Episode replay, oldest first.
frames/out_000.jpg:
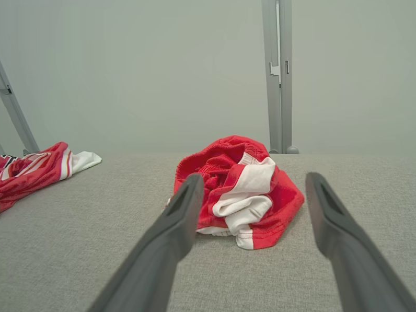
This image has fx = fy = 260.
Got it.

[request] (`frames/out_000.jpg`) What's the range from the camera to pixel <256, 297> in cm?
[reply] The depth of pixel <256, 297> is 22.5 centimeters.
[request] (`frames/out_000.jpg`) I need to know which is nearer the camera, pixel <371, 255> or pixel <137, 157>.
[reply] Out of pixel <371, 255> and pixel <137, 157>, closest to the camera is pixel <371, 255>.
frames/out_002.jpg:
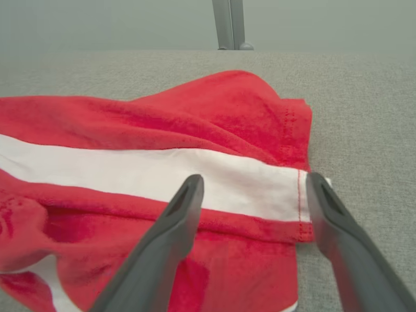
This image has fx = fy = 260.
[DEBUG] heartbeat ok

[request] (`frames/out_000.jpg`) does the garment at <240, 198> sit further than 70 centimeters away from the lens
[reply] nope
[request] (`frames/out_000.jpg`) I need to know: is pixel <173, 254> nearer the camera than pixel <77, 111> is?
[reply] yep
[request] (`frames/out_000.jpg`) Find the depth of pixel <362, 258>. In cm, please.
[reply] Measured from the camera, pixel <362, 258> is 6.3 centimeters away.
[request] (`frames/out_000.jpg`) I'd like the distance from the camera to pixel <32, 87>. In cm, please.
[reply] The distance from the camera to pixel <32, 87> is 105.9 centimeters.
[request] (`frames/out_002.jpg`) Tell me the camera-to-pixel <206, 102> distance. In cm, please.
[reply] Pixel <206, 102> sits 20.1 centimeters from the camera.
